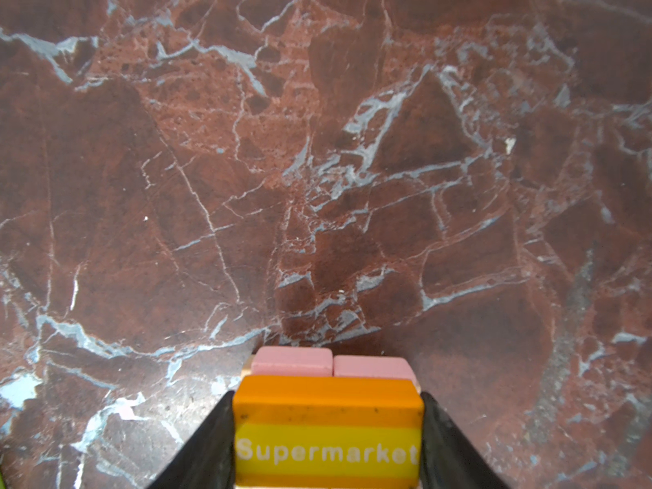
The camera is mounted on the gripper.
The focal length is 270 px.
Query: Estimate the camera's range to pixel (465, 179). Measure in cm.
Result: roughly 12.4 centimeters
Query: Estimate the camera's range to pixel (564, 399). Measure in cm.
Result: roughly 12.9 centimeters
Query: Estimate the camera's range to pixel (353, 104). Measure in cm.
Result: roughly 12.3 centimeters
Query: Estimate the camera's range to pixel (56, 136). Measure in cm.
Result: roughly 12.5 centimeters
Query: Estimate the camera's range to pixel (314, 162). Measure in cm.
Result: roughly 12.5 centimeters
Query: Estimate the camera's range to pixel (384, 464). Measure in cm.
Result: roughly 8.4 centimeters
